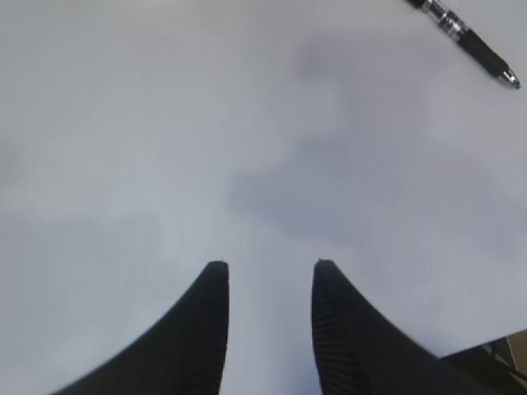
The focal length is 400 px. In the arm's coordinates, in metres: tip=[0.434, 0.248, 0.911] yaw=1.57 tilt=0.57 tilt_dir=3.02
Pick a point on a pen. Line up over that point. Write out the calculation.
Pen: at (450, 24)
Spot straight below the gripper: (251, 277)
Error right in the picture: about 0.136 m
Error up in the picture: about 0.176 m
Picture right, in the arm's axes = (cos(yaw), sin(yaw)) = (cos(1.57), sin(1.57)) = (0.001, 1.000)
Picture up, in the arm's axes = (-sin(yaw), cos(yaw)) = (-1.000, 0.001)
Move = error right * picture right + error up * picture up = 0.136 * (0.001, 1.000) + 0.176 * (-1.000, 0.001) = (-0.176, 0.136) m
Goal = tip + move = (0.434, 0.248) + (-0.176, 0.136) = (0.258, 0.384) m
Distance to move = sqrt((-0.176)^2 + 0.136^2) = 0.222 m
Lined up before moving (within 0.02 m)? 0.222 >= 0.02, so no
